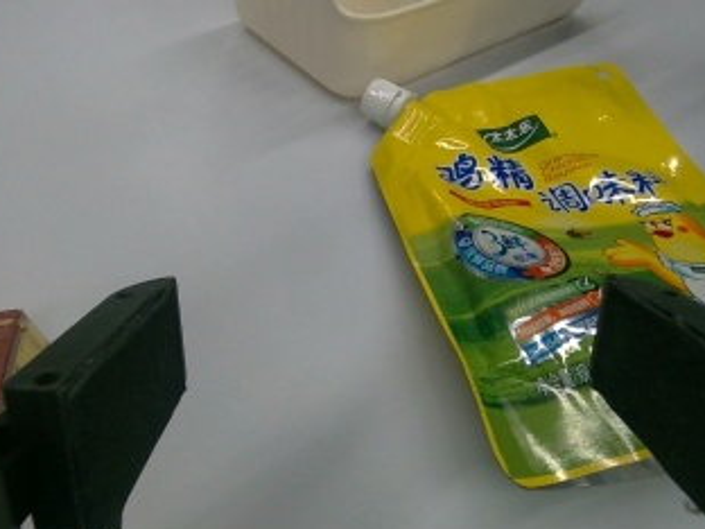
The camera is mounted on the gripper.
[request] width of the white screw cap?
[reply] 2.0 centimetres.
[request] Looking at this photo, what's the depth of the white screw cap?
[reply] 23.4 centimetres.
